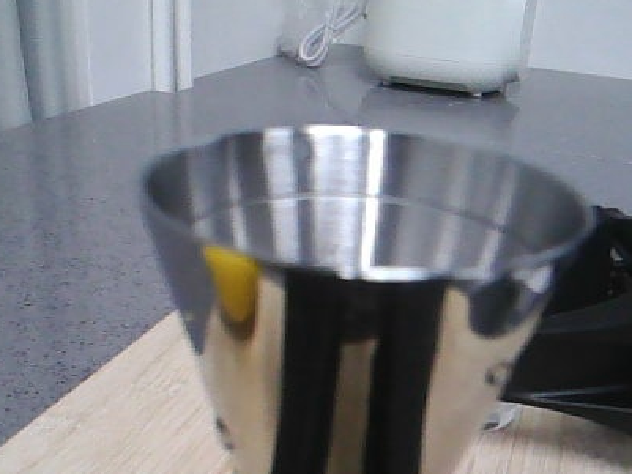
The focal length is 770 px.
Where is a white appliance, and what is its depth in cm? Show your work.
Position in the image: (453, 41)
Opposite edges: (364, 44), (528, 44)
Apparent size = 528 - 364 = 164 px
Real size ≈ 20.3 cm
Distance = focal length * real size / apparent size = 770 * 20.3 / 164 = 95.3 cm
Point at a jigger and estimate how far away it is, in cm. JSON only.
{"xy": [361, 276], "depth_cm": 6.2}
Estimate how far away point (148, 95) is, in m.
0.84
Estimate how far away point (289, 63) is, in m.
1.10
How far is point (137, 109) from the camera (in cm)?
78.0
